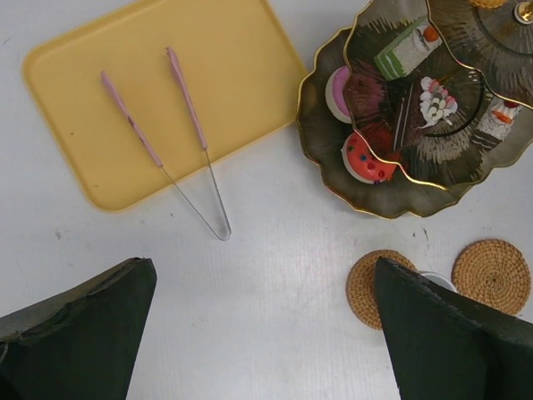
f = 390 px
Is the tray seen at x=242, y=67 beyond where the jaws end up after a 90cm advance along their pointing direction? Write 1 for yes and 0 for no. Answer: 0
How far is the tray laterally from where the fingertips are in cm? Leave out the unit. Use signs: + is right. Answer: -2.9
